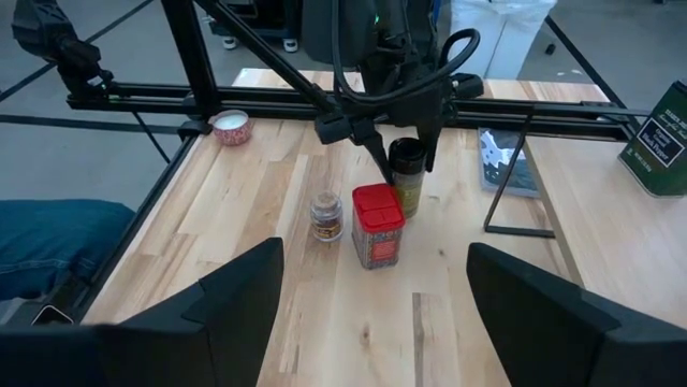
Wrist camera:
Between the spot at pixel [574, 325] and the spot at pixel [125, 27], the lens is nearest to the spot at pixel [574, 325].
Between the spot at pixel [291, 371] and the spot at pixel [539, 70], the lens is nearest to the spot at pixel [291, 371].
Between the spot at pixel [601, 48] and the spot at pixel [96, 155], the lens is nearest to the spot at pixel [96, 155].
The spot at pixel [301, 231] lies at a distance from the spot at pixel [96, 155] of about 5.7 ft.
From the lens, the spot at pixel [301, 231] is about 1.5 ft away.
